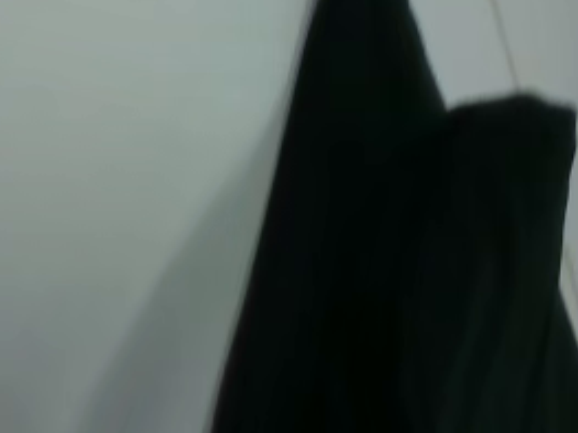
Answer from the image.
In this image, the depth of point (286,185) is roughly 25 centimetres.
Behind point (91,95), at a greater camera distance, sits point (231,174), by 4 centimetres.
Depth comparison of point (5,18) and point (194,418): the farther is point (194,418).
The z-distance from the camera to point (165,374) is 20 centimetres.
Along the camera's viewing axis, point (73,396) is 18 centimetres out.
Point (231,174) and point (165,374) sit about 4 centimetres from each other.
